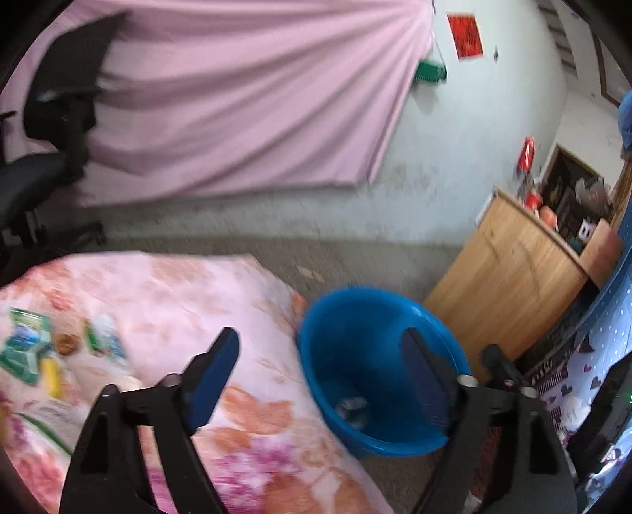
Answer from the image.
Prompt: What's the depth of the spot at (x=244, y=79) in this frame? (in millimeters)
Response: The depth is 648 mm.

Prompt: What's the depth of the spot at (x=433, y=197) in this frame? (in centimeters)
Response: Close to 157.1 cm.

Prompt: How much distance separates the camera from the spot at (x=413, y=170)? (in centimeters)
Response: Roughly 132.9 cm.

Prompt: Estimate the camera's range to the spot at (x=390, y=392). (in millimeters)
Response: Looks like 440 mm.

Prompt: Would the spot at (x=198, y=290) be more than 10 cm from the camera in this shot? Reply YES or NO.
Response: YES

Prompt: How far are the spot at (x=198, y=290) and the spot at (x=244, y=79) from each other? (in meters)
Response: About 0.805 m, straight-line.

